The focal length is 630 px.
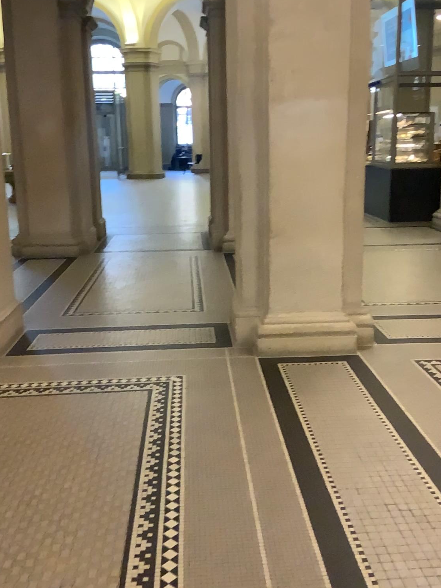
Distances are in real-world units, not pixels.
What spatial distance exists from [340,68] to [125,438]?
268cm

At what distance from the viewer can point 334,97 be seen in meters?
4.06

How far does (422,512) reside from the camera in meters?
2.56

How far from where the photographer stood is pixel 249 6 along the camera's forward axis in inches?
160

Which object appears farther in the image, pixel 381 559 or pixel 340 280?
pixel 340 280

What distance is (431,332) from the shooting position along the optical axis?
469cm

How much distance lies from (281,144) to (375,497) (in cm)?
238

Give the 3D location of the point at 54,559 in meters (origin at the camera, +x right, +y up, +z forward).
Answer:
(-0.60, -0.96, 2.34)

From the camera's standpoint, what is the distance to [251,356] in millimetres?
4346

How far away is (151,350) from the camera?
14.7 ft

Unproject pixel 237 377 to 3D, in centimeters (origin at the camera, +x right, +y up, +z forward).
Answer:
(11, -52, 399)

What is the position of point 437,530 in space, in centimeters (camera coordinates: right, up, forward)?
(84, -91, 245)

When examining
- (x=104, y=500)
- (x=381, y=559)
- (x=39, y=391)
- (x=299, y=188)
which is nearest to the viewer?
(x=381, y=559)

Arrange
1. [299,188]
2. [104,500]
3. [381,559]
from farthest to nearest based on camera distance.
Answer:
[299,188] → [104,500] → [381,559]

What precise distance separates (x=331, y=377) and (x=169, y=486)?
1.54m

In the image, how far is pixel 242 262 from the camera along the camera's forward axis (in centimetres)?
467

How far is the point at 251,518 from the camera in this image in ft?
8.36

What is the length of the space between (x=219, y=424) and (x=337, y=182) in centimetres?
185

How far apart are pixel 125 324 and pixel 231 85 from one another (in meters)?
1.98

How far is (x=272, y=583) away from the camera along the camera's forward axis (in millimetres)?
2190

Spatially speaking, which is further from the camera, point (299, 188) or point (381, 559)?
point (299, 188)

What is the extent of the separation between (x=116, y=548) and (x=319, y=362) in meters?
2.18
